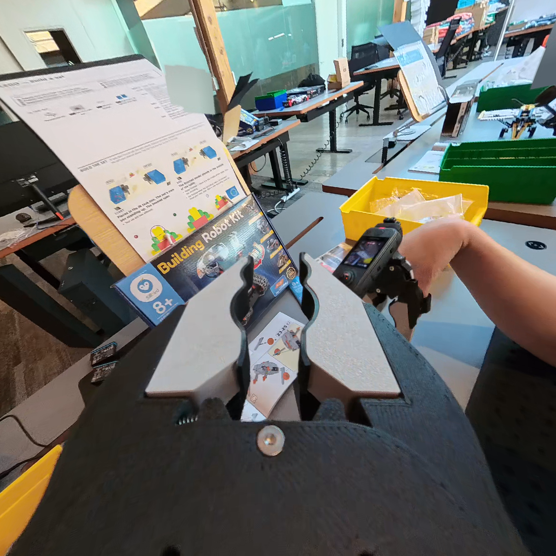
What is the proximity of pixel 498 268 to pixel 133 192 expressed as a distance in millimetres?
584

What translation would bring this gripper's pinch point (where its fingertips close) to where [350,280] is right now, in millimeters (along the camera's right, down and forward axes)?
(80, 17, 100)

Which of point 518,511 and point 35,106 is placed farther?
point 35,106

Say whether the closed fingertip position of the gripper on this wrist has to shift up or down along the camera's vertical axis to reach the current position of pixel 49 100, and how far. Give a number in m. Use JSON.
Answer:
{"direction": "up", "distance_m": 0.283}

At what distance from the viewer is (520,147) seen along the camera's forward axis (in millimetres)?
711

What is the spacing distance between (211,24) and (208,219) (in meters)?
3.101

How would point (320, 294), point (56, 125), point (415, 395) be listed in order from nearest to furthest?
point (415, 395), point (320, 294), point (56, 125)

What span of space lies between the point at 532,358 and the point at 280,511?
0.500 metres

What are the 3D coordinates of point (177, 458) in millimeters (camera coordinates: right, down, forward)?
(-20, 37, 48)

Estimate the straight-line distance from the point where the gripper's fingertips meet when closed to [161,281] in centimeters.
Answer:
31.2

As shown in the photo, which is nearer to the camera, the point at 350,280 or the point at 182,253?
the point at 350,280

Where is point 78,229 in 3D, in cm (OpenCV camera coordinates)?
(-113.1, -27.7, 132.5)

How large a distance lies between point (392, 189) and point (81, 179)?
74.0 cm

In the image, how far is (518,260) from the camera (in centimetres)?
30.0

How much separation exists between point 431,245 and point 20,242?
1676 mm

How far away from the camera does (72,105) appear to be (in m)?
0.396

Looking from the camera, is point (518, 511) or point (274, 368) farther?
point (274, 368)

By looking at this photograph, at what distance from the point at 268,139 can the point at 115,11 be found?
3.431m

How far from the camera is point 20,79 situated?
394 millimetres

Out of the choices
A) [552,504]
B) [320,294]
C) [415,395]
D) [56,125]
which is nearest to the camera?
[415,395]

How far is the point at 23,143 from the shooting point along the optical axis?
1.110 m

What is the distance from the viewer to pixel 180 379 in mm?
67

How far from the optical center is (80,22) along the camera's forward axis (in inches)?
116.89

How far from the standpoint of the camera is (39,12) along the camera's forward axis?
2.720m

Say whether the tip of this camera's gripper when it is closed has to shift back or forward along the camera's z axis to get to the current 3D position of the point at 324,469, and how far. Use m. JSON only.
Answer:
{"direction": "back", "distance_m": 0.107}

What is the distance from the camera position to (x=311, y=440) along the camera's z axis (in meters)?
0.050

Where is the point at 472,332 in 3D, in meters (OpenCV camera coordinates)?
(0.349, 0.098, 0.419)
